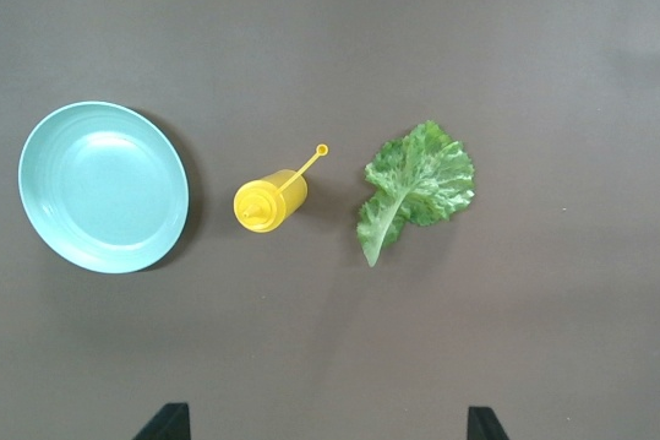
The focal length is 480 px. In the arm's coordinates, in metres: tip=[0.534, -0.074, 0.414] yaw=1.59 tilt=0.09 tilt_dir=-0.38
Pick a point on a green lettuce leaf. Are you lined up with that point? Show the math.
Green lettuce leaf: at (423, 172)
Where the gripper would land: (363, 228)
Offset right in the image ≈ 0.068 m
Offset up in the image ≈ 0.064 m
Image right, in the arm's axes = (cos(yaw), sin(yaw)) = (cos(1.59), sin(1.59)) = (-0.019, 1.000)
Image up, in the arm's axes = (-sin(yaw), cos(yaw)) = (-1.000, -0.019)
Move = offset right × image right + offset up × image up = 0.068 × (-0.019, 1.000) + 0.064 × (-1.000, -0.019) = (-0.065, 0.067) m
Target = tip + move = (0.534, -0.074) + (-0.065, 0.067) = (0.469, -0.007) m
Length of the move = √((-0.065)² + 0.067²) = 0.093 m
Lined up (within 0.02 m)? 0.093 ≥ 0.02, so no
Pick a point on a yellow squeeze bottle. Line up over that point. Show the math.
Yellow squeeze bottle: at (270, 199)
Where the gripper would land: (363, 228)
Offset right in the image ≈ -0.078 m
Offset up in the image ≈ 0.049 m
Image right, in the arm's axes = (cos(yaw), sin(yaw)) = (cos(1.59), sin(1.59)) = (-0.019, 1.000)
Image up, in the arm's axes = (-sin(yaw), cos(yaw)) = (-1.000, -0.019)
Move = offset right × image right + offset up × image up = -0.078 × (-0.019, 1.000) + 0.049 × (-1.000, -0.019) = (-0.048, -0.079) m
Target = tip + move = (0.534, -0.074) + (-0.048, -0.079) = (0.486, -0.153) m
Length of the move = √((-0.048)² + (-0.079)²) = 0.092 m
Lined up to begin with (within 0.02 m)? 0.092 ≥ 0.02, so no
